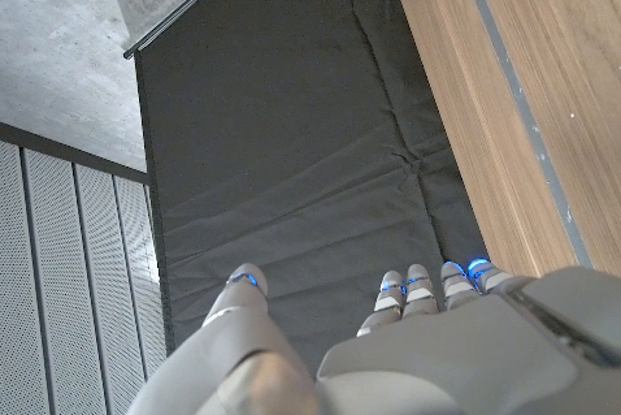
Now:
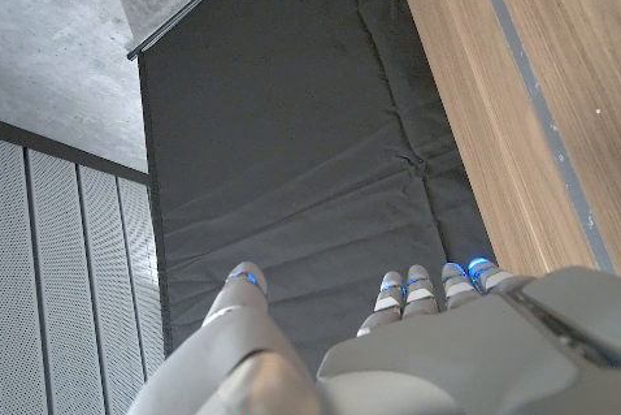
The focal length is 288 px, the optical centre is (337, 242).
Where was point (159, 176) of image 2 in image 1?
[157, 175]
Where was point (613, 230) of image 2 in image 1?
[588, 224]
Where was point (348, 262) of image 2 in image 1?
[346, 257]
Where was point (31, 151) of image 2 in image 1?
[29, 151]
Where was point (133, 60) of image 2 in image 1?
[129, 59]
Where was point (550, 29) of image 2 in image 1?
[530, 39]
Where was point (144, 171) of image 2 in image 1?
[142, 169]
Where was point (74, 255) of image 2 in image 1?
[73, 254]
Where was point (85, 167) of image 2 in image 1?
[81, 166]
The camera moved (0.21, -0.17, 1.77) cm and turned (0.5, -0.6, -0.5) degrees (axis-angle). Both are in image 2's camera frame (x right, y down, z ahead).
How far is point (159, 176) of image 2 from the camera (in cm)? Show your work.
Same point in image 1: (157, 175)
Lens distortion: small
Without the rotation = (157, 175) rotated by (-0.5, 0.6, 0.5) degrees = (162, 177)
Disparity in x = 162 - 159 = 3 px, too small to triangulate
Estimated depth ~ 91.6 cm
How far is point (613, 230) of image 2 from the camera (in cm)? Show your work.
Same point in image 1: (588, 224)
Lens distortion: small
Without the rotation = (588, 224) rotated by (-0.5, 0.6, 0.5) degrees = (593, 229)
Disparity in x = 593 - 613 = -20 px
Pixels from centre = 593 - 337 = 256 px
Depth = (focal length * move right - pixels from centre * move ahead) / disparity = (288 * 0.21 - 256 * 1.77) / (-20) = (60.48 - 453.12) / (-20) = -392.64 / (-20) = 19.6 cm
